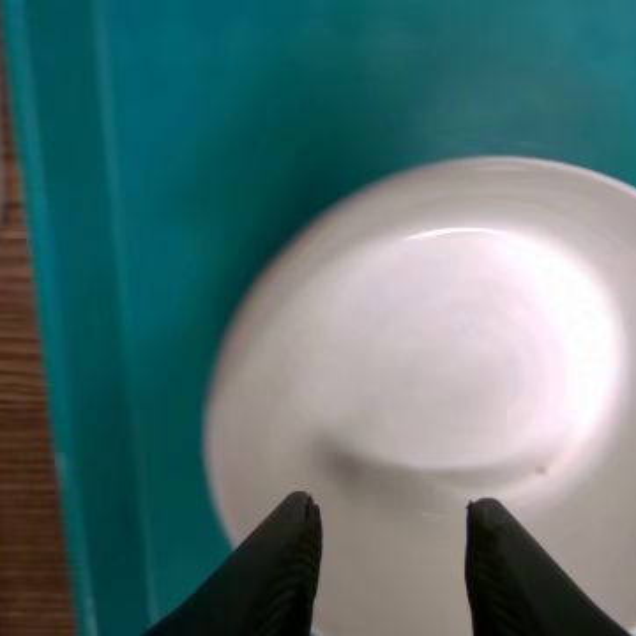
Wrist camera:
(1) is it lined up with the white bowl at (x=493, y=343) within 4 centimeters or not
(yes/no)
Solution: Yes
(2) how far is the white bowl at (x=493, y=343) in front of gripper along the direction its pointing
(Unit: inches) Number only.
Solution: 2.6
